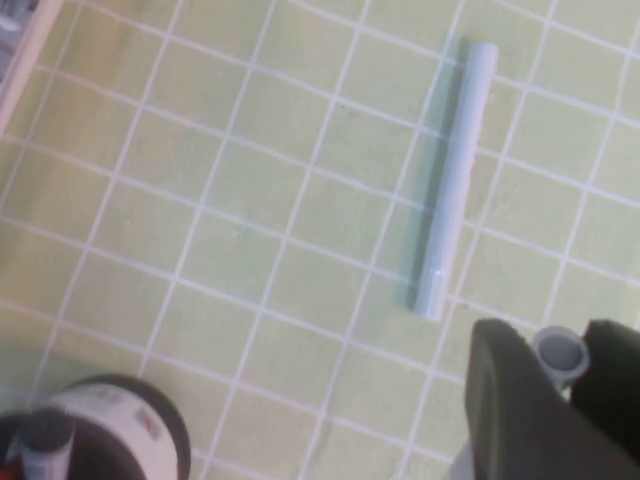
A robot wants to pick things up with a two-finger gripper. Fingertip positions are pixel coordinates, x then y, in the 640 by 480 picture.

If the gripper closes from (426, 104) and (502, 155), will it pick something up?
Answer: Yes

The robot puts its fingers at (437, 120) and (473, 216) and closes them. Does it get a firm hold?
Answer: No

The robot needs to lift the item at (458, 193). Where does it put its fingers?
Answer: [[419, 175], [487, 190]]

